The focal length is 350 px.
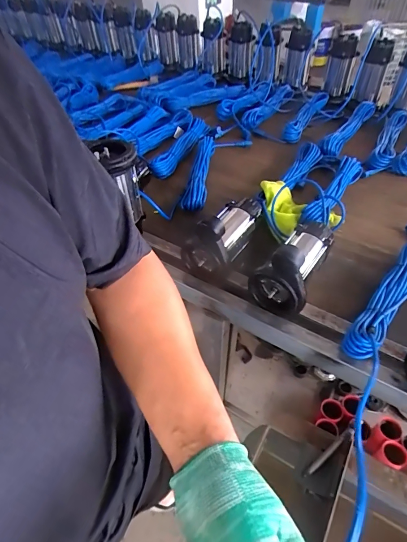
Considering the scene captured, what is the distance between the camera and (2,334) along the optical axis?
0.700ft

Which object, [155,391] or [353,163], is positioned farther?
[353,163]

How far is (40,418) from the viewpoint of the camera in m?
0.25

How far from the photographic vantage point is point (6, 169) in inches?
8.79

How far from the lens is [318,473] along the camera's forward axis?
0.52 meters

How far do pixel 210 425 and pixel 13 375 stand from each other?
0.16m

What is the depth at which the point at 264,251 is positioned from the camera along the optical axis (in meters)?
0.83

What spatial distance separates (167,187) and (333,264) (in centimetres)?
52.9

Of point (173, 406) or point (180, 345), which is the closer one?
point (173, 406)

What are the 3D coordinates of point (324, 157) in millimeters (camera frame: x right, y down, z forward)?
(383, -360, 1094)

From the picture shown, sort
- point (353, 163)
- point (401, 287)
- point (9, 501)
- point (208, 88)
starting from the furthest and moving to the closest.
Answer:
point (208, 88) > point (353, 163) > point (401, 287) > point (9, 501)

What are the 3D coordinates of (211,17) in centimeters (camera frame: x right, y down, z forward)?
(3.1, -100.1, 136.8)

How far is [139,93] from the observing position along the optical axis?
1.44m

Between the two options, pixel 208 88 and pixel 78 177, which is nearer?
pixel 78 177

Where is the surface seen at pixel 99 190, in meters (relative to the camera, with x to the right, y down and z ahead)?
(-0.096, -0.075, 0.321)

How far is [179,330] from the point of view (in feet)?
1.19

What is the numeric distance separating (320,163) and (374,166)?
0.549 feet

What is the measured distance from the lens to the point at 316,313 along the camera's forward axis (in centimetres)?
72.3

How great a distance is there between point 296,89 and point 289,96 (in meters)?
0.04

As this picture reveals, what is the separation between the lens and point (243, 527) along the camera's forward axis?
0.765 ft

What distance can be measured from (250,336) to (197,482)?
1.32m

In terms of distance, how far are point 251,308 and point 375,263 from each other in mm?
334

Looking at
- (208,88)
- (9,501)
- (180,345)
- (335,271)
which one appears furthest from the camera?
(208,88)
